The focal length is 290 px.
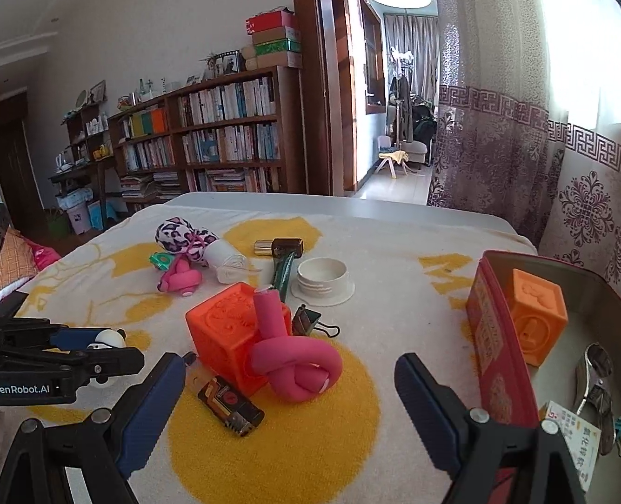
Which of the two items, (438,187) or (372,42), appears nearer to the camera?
(438,187)

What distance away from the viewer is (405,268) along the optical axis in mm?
322

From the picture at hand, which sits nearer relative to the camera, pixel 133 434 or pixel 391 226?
pixel 133 434

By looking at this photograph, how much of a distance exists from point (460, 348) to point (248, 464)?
0.606 ft

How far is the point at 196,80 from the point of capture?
1.512 meters

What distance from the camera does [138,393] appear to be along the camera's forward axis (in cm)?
6.9

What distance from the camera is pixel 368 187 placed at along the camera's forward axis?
3053 mm

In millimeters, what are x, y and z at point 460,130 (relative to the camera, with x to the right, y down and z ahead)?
(325, -266, 514)

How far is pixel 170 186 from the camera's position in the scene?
182.0 centimetres

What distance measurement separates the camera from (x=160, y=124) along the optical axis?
1.659m

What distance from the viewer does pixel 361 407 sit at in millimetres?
165

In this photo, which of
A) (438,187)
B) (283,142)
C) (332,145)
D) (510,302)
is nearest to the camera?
(510,302)

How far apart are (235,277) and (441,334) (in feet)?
0.704

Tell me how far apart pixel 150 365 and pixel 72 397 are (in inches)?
4.14

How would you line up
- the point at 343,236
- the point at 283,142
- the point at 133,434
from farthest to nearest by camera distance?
the point at 283,142
the point at 343,236
the point at 133,434

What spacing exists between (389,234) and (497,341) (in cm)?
26.0

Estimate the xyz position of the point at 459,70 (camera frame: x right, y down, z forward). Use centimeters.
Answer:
(32.0, -38.8, 45.2)

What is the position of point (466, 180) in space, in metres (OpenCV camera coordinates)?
(0.336, -0.159, 0.535)

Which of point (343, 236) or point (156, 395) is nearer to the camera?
point (156, 395)

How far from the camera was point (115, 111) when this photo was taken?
187.9 cm

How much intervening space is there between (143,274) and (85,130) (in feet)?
9.265

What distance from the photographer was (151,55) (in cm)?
153.6

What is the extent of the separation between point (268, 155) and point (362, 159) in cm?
177.5
